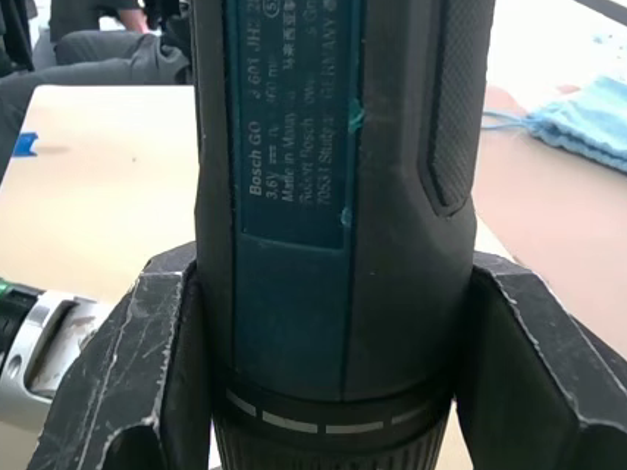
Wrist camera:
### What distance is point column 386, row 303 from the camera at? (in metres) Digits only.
0.069

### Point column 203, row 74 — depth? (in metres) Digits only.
0.063

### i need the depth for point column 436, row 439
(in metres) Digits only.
0.088

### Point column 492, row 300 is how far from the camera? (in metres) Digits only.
0.075

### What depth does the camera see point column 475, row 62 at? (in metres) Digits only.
0.062

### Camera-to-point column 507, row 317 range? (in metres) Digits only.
0.071

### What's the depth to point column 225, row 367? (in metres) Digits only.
0.080

